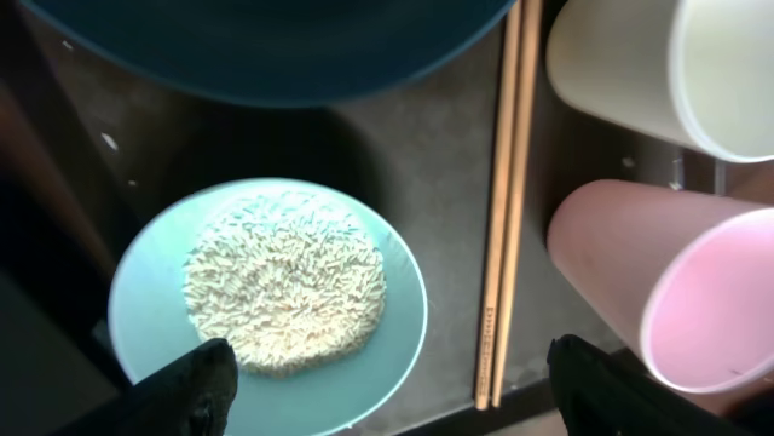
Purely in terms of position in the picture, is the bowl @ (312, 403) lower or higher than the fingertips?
lower
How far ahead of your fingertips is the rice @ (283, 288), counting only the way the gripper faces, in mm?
87 millimeters
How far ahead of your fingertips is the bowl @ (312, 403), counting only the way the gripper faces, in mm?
58 millimeters
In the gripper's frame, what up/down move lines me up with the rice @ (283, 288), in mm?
43 millimeters down
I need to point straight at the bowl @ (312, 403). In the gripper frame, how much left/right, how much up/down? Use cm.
3.6 centimeters left, then 9.0 centimeters down
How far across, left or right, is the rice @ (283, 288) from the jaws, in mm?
51 millimeters left
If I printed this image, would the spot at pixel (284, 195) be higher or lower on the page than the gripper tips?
higher
